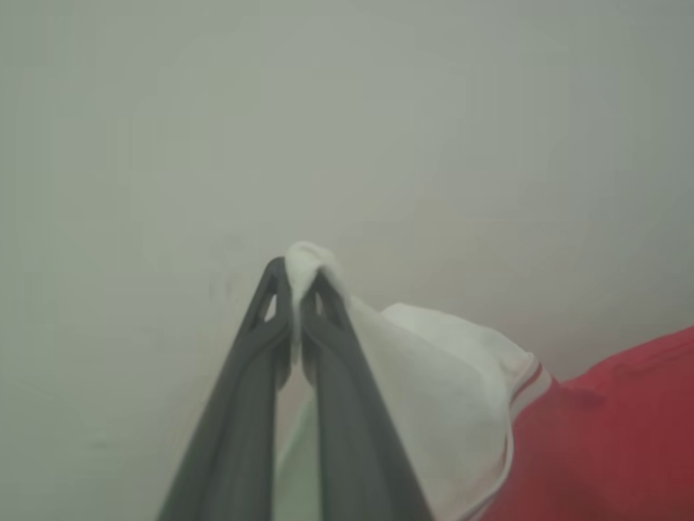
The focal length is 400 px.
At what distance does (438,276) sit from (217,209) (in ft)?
0.618

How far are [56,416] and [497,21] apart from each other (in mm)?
450

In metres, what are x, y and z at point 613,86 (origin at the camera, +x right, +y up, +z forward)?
(0.239, 0.157, 0.358)

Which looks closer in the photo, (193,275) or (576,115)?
(193,275)

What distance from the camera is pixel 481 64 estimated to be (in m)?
0.295

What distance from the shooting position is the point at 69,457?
0.283 meters

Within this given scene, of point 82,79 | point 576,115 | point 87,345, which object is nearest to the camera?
point 82,79

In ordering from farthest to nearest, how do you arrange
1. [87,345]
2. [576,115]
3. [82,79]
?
[576,115] > [87,345] > [82,79]

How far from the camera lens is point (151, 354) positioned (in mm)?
279

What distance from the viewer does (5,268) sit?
0.776 ft

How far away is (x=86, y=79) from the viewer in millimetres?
224

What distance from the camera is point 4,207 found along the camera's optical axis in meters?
0.228

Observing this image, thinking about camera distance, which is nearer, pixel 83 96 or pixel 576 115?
pixel 83 96

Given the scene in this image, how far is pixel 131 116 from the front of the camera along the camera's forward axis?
0.237 m

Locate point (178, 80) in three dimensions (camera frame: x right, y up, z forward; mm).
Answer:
(-109, 117, 240)

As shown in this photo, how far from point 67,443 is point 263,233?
0.722 ft

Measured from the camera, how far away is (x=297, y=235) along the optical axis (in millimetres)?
287

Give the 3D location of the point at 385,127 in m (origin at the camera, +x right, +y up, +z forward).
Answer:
(0.028, 0.098, 0.285)

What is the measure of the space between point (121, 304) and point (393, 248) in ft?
0.675

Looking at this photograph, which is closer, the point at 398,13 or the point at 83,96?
the point at 83,96

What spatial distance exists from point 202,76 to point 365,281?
0.188 meters

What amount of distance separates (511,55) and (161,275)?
0.310 m

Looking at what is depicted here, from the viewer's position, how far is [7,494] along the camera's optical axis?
27.5cm
